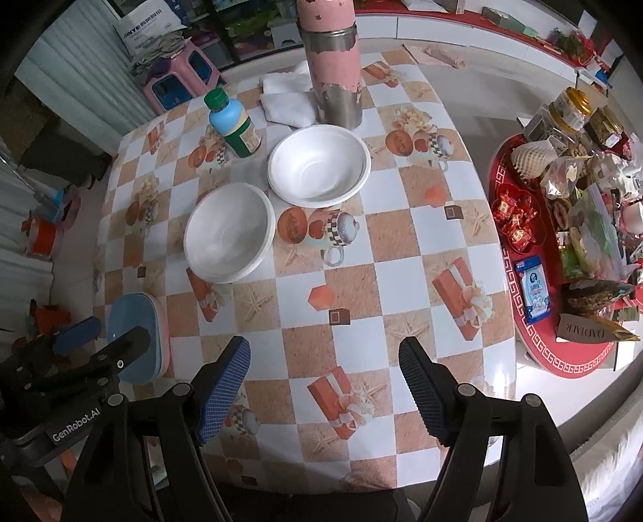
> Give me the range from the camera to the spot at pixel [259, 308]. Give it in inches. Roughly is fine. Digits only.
12
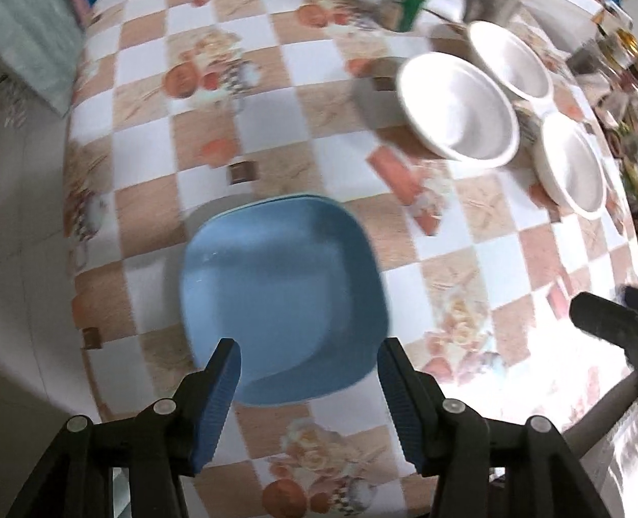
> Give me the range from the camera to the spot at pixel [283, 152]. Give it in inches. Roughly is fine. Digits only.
10
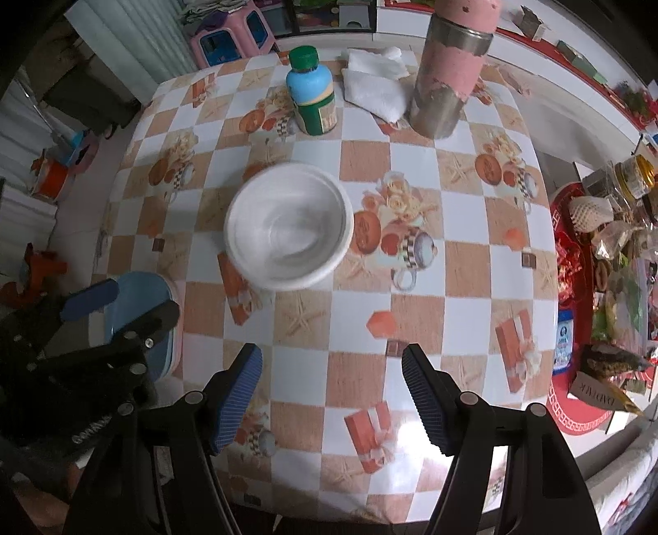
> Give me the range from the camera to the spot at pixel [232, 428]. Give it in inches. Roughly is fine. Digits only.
3
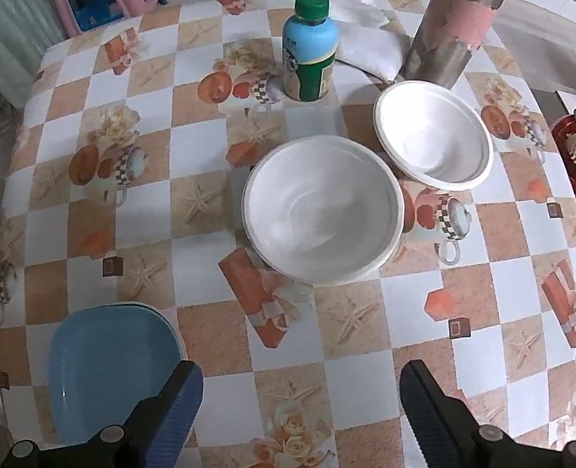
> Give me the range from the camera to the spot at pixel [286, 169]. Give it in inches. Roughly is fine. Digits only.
12
